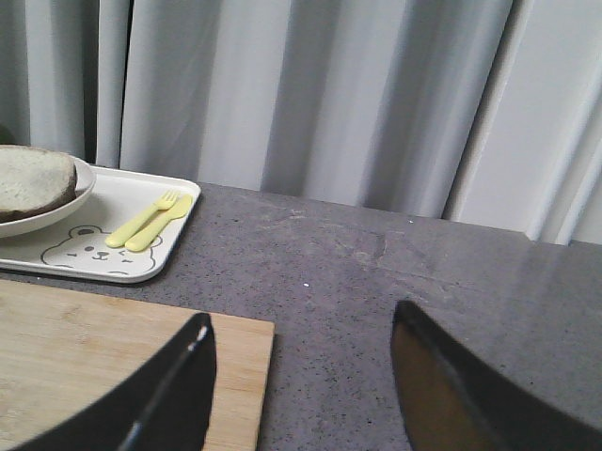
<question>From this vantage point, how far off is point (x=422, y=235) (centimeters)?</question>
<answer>about 67.6 cm</answer>
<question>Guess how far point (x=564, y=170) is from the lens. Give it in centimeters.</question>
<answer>about 68.1 cm</answer>
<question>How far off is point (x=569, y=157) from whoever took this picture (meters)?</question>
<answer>about 0.672 m</answer>
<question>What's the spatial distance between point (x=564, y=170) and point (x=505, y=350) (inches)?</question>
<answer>about 13.6 in</answer>
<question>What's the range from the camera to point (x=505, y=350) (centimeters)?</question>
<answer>about 46.5 cm</answer>
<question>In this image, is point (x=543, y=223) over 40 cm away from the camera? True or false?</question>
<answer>true</answer>
